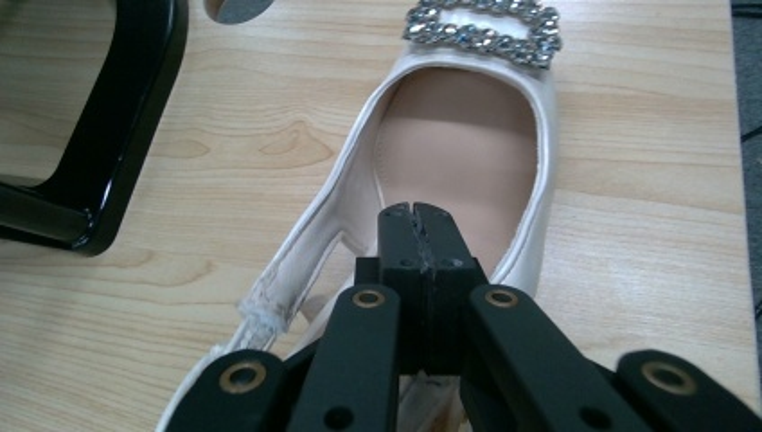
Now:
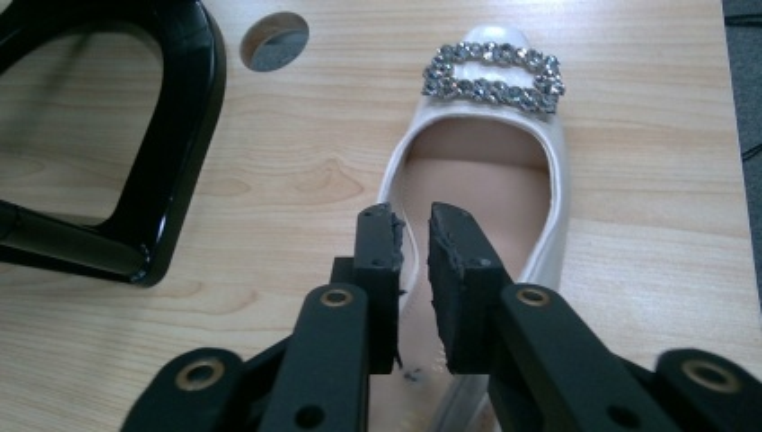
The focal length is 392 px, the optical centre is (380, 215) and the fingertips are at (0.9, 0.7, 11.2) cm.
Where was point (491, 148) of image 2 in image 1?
[474, 110]
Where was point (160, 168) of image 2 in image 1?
[109, 125]
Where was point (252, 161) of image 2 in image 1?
[212, 120]
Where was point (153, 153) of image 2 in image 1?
[101, 109]
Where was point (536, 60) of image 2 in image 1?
[532, 10]
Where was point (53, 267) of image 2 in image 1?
out of view
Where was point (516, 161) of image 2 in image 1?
[502, 122]
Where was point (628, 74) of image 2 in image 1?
[624, 36]
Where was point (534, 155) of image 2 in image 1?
[522, 116]
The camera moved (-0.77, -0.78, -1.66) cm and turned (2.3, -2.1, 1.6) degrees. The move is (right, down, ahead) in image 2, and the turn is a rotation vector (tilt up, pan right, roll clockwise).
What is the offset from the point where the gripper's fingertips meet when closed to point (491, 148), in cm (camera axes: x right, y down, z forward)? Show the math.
Match in image 1: (474, 110)
Lens distortion: small
Corrected for the turn = (474, 110) rotated by (-2.3, 2.1, -1.6) degrees = (486, 123)
Shift in y = 123 − 148 = -25 px
Pixels from centre = 123 − 215 = -92 px
Depth = (focal length × move down − pixels from centre × move ahead) / shift = (392 × (-0.78) − (-92) × (-1.66)) / (-25) = (-305.76 − 152.72) / (-25) = -458.48 / (-25) = 18.3 cm
Right of the camera = (x − centre x) × depth / focal length = (491 − 380) × 18.3 / 392 = 5.2 cm
Down from the camera = (y − centre y) × depth / focal length = (148 − 215) × 18.3 / 392 = -3.1 cm
Offset = (right, down, depth) − fingertips = (5.2, -3.1, 18.3) − (0.9, 0.7, 11.2) = (4.3, -3.8, 7.1) cm
Is that point where the fingertips would close? no
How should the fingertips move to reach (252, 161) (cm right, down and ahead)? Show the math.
Match in image 1: (212, 120)
Lens distortion: small
Corrected for the turn = (212, 120) rotated by (-2.3, 2.1, -1.6) degrees = (228, 142)
Shift in x = 228 − 252 = -24 px
Pixels from centre = 228 − 380 = -152 px
Depth = (focal length × move right − pixels from centre × move ahead) / shift = (392 × (-0.77) − (-152) × (-1.66)) / (-24) = (-301.84 − 252.32) / (-24) = -554.16 / (-24) = 23.1 cm
Right of the camera = (x − centre x) × depth / focal length = (252 − 380) × 23.1 / 392 = -7.5 cm
Down from the camera = (y − centre y) × depth / focal length = (161 − 215) × 23.1 / 392 = -3.2 cm
Offset = (right, down, depth) − fingertips = (-7.5, -3.2, 23.1) − (0.9, 0.7, 11.2) = (-8.4, -3.9, 11.9) cm
Is that point where the fingertips would close? no
